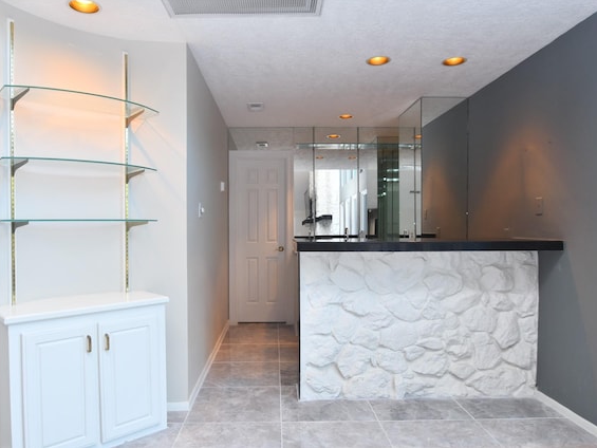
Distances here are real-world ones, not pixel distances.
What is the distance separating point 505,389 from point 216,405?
6.61 feet

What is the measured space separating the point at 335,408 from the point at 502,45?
104 inches

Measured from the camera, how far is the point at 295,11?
80.2 inches

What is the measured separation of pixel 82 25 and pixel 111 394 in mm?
2119

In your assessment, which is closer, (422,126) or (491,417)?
(491,417)

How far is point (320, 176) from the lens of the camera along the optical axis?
15.3 ft

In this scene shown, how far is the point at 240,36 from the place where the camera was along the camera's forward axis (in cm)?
232

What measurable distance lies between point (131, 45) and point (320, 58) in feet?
4.13

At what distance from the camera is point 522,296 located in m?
2.65

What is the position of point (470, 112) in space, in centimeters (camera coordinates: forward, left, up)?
(352, -160, 103)

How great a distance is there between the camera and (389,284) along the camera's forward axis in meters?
2.60

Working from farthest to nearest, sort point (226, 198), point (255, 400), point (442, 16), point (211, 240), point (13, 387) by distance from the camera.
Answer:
point (226, 198)
point (211, 240)
point (255, 400)
point (442, 16)
point (13, 387)

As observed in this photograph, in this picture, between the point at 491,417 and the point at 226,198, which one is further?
the point at 226,198

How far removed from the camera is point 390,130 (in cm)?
455

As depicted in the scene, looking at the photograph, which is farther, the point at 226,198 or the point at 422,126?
the point at 226,198

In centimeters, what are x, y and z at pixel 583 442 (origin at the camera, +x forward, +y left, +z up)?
(211, -157, -120)

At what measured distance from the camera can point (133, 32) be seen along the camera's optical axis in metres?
2.28

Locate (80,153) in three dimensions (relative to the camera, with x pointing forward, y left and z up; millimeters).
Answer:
(2218, 1311, 423)

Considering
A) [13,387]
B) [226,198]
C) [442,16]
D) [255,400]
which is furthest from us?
[226,198]

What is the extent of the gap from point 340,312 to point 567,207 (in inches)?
61.5

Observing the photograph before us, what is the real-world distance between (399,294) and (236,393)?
1.38 metres

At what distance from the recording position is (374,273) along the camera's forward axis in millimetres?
2594

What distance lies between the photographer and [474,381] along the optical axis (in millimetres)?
2665
